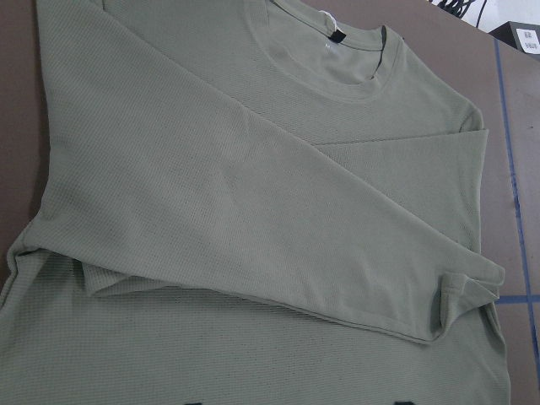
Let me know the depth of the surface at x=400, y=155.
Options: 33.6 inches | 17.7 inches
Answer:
17.7 inches
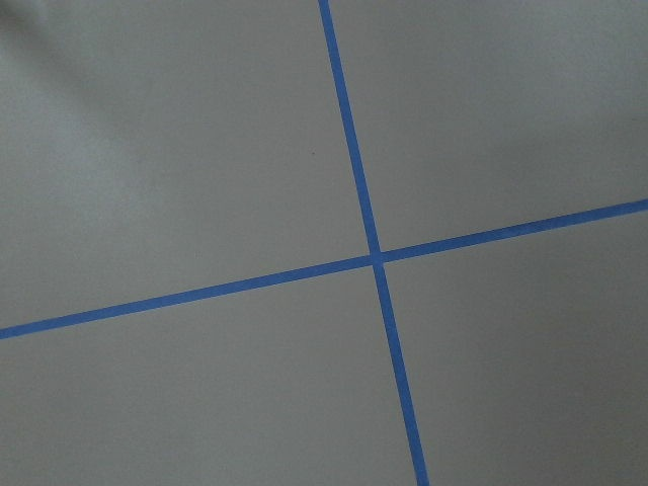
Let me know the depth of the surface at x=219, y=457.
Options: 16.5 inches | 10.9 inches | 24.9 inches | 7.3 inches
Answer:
16.5 inches
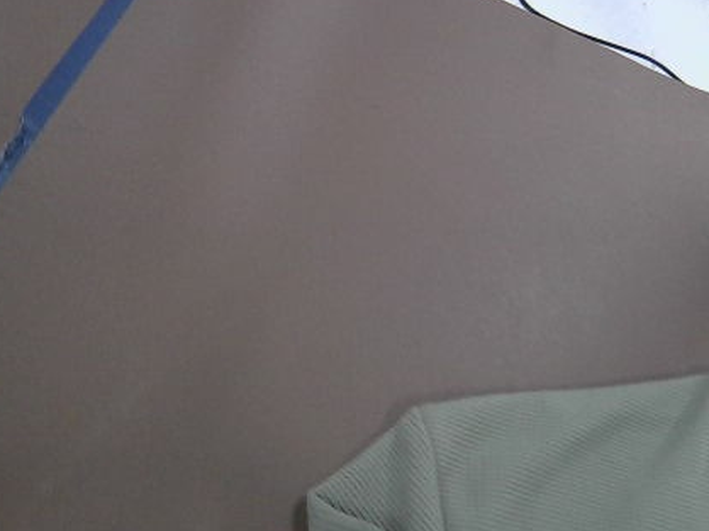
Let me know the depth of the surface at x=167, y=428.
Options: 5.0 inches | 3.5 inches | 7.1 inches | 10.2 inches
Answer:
10.2 inches
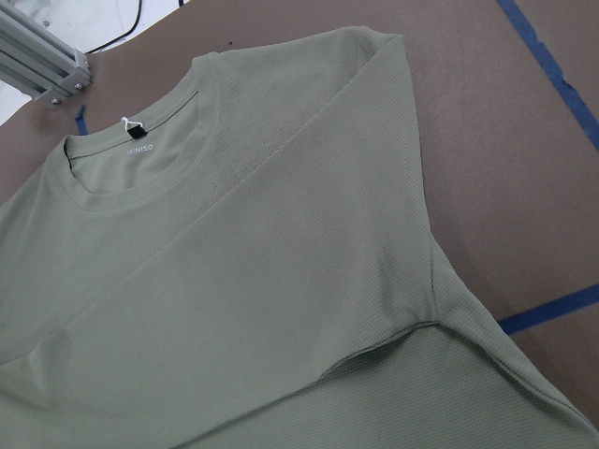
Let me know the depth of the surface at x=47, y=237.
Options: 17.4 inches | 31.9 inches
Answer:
17.4 inches
